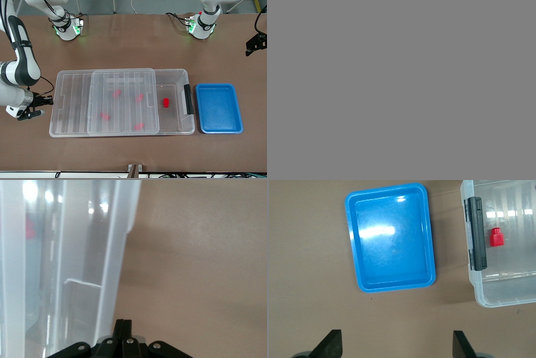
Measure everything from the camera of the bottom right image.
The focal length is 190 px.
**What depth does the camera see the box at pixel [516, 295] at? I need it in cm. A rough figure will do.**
52 cm

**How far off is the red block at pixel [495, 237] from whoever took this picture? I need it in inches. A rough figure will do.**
23 in

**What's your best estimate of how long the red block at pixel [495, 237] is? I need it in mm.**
58 mm

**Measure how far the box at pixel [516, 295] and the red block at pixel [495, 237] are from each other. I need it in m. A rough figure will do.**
0.19 m

